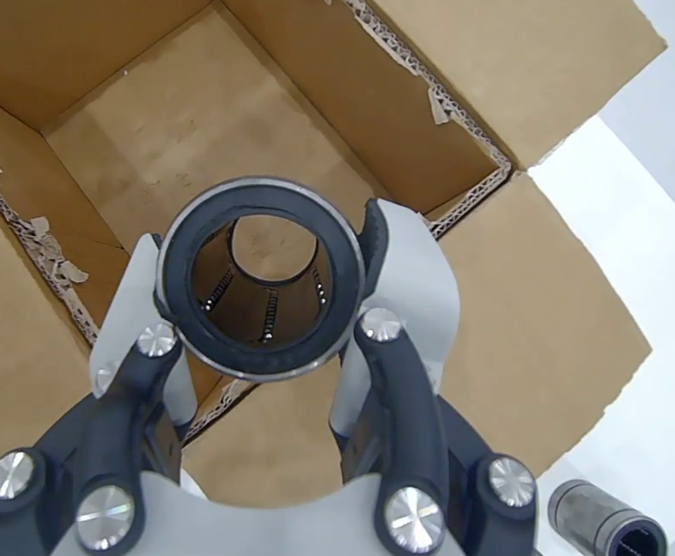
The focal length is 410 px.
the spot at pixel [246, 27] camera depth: 35.8 centimetres
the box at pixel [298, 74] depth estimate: 34.4 centimetres
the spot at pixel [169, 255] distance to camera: 9.0 centimetres
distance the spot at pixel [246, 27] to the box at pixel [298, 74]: 7.9 centimetres
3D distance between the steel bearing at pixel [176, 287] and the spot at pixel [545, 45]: 24.2 centimetres
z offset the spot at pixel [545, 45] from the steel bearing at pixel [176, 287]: 13.4 centimetres
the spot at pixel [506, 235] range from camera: 22.1 centimetres
